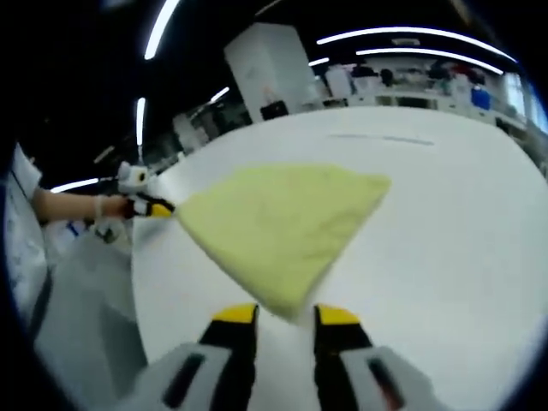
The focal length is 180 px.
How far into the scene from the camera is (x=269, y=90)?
230.6 cm

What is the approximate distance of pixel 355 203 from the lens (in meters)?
0.195

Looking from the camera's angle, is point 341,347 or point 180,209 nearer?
point 341,347

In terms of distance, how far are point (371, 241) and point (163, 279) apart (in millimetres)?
266

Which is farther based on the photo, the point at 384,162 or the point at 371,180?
the point at 384,162

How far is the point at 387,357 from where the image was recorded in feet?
0.150

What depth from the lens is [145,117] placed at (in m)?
3.535

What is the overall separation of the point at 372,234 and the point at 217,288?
0.164 metres

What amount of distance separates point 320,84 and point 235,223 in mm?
2665

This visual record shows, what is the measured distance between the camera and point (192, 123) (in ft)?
15.208

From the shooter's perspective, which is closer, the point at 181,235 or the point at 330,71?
the point at 181,235

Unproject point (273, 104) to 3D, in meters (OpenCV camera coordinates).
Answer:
(-0.134, -1.757, 2.281)

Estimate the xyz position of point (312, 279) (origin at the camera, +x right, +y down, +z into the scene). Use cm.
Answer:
(2.5, 4.9, 14.2)

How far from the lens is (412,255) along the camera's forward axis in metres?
0.125

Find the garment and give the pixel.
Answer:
(278, 223)

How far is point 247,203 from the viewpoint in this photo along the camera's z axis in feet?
0.917

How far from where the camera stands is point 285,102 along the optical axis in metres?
2.334

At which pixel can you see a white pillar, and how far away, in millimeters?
(274,74), 2051 millimeters

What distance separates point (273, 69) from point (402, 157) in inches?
111.44
